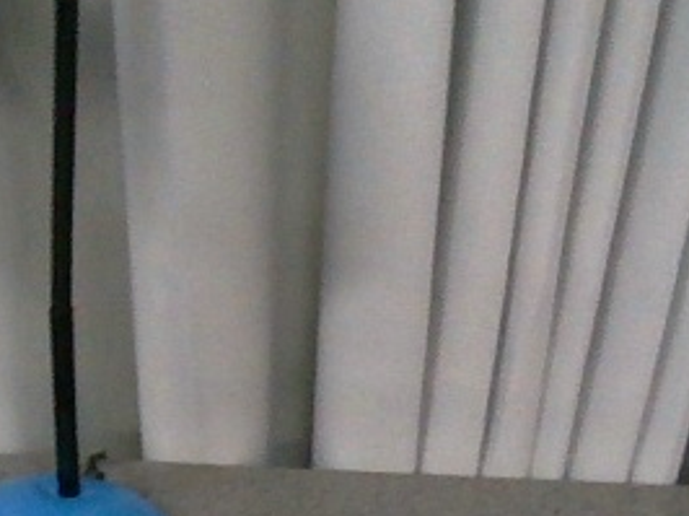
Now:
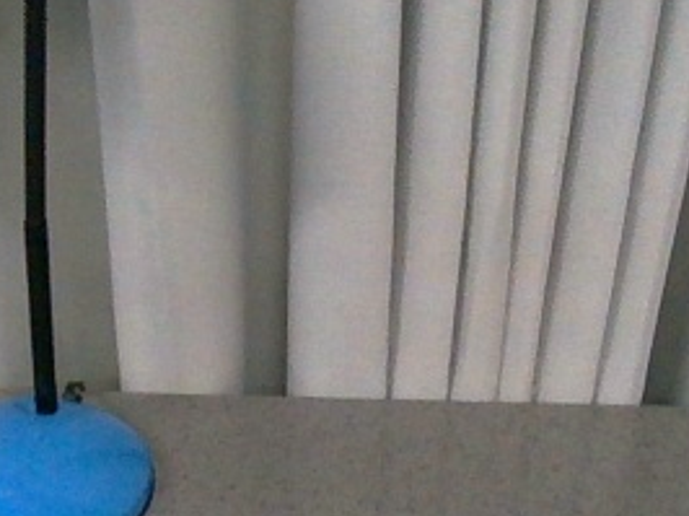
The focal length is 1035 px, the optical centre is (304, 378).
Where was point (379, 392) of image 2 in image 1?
[408, 467]
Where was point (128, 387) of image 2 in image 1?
[151, 456]
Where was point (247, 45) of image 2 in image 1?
[282, 120]
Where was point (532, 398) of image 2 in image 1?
[565, 475]
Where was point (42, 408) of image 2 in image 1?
[65, 490]
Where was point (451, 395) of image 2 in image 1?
[483, 471]
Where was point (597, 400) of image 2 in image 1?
[632, 479]
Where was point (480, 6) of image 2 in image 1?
[530, 93]
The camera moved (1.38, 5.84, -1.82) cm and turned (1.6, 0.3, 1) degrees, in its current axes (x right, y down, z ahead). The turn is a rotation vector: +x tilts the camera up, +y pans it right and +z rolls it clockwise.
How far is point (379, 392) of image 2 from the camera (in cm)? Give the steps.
Match in image 1: (408, 467)
Lens distortion: small
Without the rotation = (408, 467) rotated by (-1.6, -0.3, -1) degrees = (405, 494)
Shift in y = 494 - 392 = 102 px
Pixels from centre = 494 - 378 = 116 px
Depth = (focal length × move down - pixels from centre × move ahead) / shift = (1035 × 5.84 - 116 × (-1.82)) / 102 = (6044.4 - (-211.12)) / 102 = 6255.52 / 102 = 61.3 cm
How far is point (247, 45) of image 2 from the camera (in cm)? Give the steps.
Match in image 1: (282, 120)
Lens distortion: small
Without the rotation = (282, 120) rotated by (-1.6, -0.3, -1) degrees = (273, 151)
Shift in y = 151 - 45 = 106 px
Pixels from centre = 151 - 378 = -227 px
Depth = (focal length × move down - pixels from centre × move ahead) / shift = (1035 × 5.84 - (-227) × (-1.82)) / 106 = (6044.4 - 413.14) / 106 = 5631.26 / 106 = 53.1 cm
